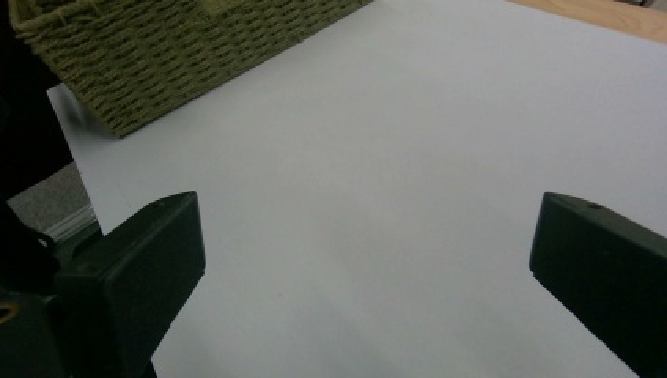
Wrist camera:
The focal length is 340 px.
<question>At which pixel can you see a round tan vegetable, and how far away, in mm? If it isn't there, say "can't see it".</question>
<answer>can't see it</answer>
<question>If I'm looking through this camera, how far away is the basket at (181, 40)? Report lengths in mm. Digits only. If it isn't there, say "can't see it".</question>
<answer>343</answer>
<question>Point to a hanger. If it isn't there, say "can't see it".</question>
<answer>can't see it</answer>
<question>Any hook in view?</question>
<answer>No</answer>
